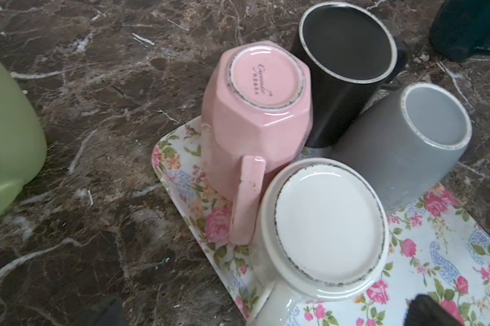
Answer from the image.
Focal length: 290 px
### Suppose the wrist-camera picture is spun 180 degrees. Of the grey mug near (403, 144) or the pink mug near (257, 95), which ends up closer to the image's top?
the grey mug

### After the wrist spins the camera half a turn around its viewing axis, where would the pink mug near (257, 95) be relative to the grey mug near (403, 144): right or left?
right

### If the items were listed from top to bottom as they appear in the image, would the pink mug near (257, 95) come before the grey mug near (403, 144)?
yes

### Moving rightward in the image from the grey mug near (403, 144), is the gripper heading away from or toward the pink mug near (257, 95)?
away from

